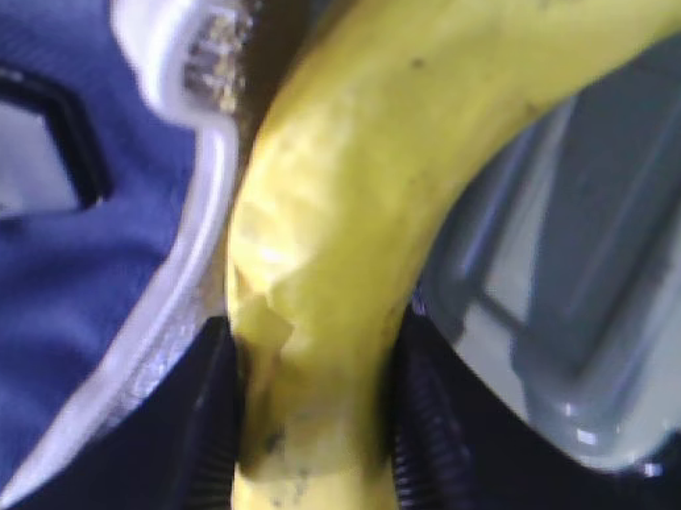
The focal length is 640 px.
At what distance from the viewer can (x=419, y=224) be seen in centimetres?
9.6

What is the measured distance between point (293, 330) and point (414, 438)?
0.024 meters

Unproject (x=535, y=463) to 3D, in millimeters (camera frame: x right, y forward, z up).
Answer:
(22, 74, -23)

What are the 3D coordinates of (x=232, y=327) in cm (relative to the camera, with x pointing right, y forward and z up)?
(-1.7, 10.5, -1.2)

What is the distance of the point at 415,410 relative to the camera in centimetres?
9.4

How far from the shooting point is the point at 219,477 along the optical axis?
0.301ft

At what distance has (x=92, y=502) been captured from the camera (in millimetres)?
65

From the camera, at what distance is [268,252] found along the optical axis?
0.324ft

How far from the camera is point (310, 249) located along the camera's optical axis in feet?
0.313

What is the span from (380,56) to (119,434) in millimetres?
59

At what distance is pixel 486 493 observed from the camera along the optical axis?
0.068 metres

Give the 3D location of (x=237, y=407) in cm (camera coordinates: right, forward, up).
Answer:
(-1.6, 10.3, -2.4)

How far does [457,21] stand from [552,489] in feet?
0.185

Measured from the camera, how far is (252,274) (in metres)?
0.102

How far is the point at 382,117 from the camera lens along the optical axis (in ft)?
0.291

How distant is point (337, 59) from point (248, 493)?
0.073m

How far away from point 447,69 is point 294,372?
0.051 meters
